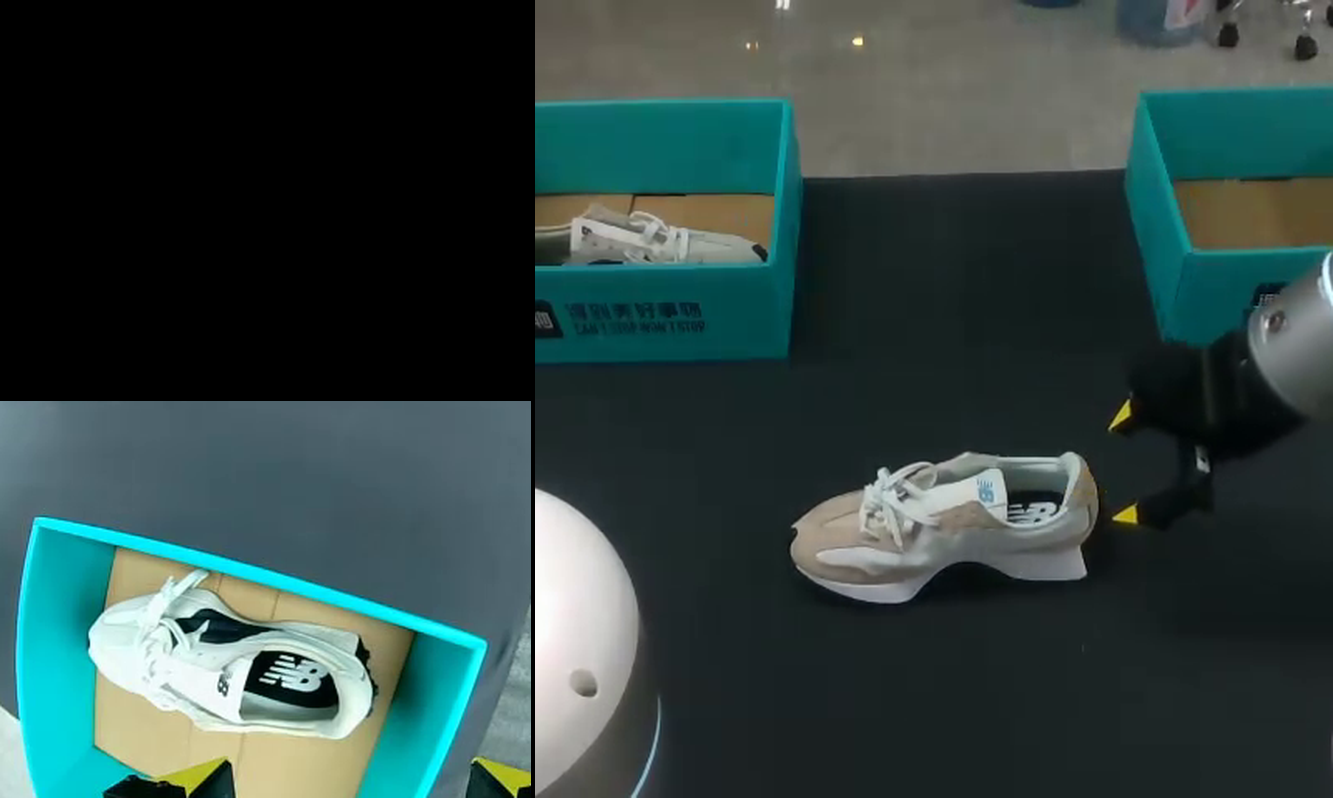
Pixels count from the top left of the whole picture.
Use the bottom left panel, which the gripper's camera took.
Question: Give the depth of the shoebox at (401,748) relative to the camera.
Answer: 24.4 cm

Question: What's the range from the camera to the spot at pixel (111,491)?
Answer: 37.3 cm

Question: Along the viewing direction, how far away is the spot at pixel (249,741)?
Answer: 34.4 cm

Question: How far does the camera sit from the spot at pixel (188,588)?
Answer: 29.6 cm

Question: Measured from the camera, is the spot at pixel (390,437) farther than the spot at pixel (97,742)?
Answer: no

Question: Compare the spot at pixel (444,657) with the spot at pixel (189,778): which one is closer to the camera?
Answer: the spot at pixel (189,778)

